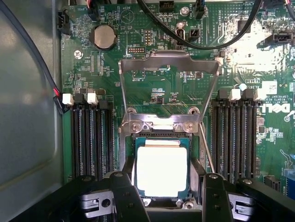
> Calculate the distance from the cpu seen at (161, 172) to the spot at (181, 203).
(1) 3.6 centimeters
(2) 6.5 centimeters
(1) 3.6 centimeters
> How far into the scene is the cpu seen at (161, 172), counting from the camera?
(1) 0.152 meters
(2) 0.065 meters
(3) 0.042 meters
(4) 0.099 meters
(1) 0.152 meters
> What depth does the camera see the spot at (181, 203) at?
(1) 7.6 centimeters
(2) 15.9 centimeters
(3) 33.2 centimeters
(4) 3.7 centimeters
(2) 15.9 centimeters
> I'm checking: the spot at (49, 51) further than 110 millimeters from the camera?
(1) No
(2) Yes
(2) Yes
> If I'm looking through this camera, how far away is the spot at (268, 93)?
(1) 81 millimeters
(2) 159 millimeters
(2) 159 millimeters
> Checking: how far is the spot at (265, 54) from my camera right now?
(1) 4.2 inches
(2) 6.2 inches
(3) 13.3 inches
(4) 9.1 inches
(2) 6.2 inches
